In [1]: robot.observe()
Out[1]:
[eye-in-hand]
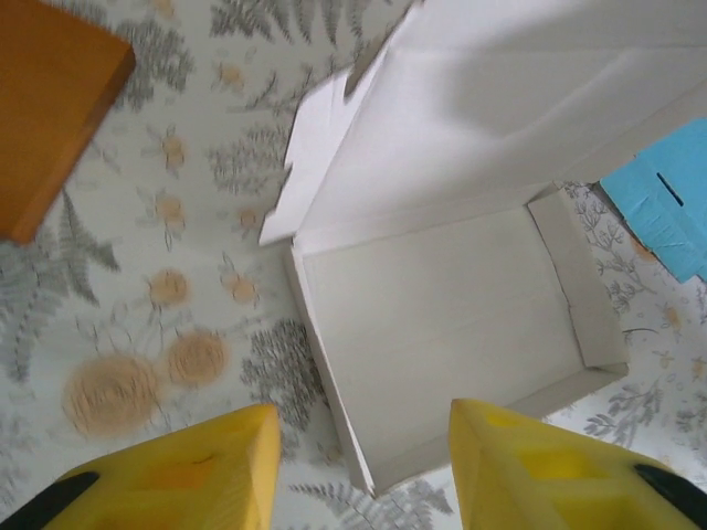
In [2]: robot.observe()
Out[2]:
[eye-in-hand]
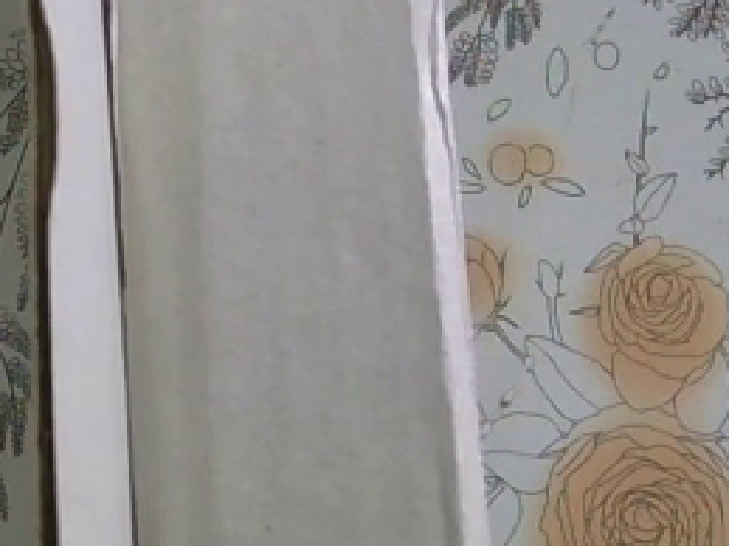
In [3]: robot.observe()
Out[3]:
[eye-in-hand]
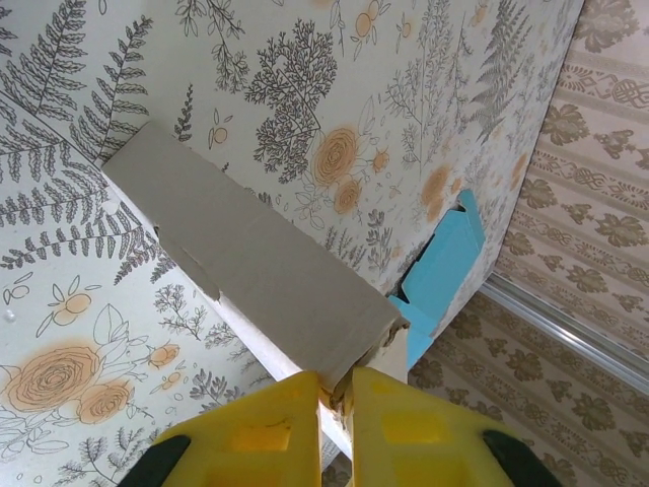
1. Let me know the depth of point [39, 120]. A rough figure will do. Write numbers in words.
Thirteen centimetres
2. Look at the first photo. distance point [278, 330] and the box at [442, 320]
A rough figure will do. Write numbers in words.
Eleven centimetres
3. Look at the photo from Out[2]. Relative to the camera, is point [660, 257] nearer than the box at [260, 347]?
No
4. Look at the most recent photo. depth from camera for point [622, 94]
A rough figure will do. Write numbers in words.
Forty-eight centimetres
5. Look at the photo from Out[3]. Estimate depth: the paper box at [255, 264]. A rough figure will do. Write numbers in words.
Eleven centimetres
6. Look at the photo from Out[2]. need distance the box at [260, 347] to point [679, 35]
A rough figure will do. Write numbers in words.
Nineteen centimetres
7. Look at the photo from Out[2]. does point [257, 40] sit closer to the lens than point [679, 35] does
Yes
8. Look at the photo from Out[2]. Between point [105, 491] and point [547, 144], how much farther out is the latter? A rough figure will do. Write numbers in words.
Sixteen centimetres
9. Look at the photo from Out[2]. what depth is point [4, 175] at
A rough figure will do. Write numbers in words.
Twenty-two centimetres
